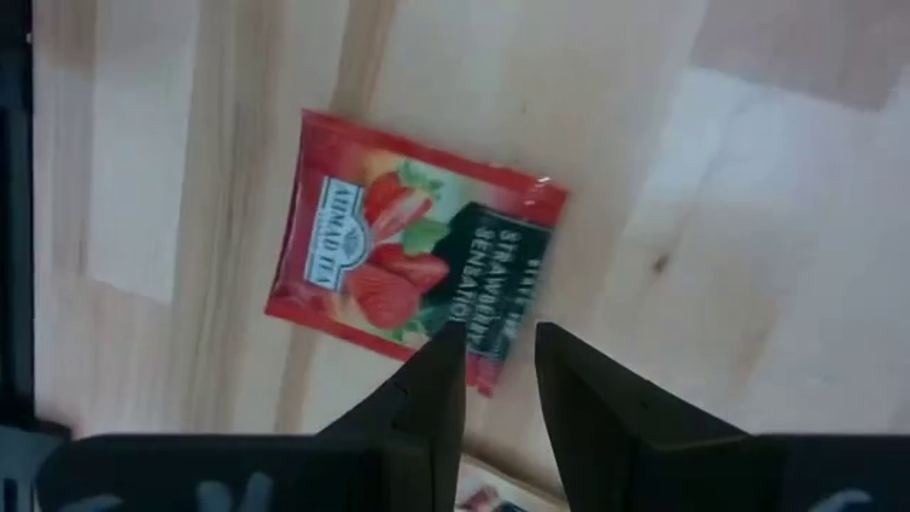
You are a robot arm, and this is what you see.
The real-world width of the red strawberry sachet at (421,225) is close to 0.074 m.
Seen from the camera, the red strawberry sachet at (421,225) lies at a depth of 0.130 m.
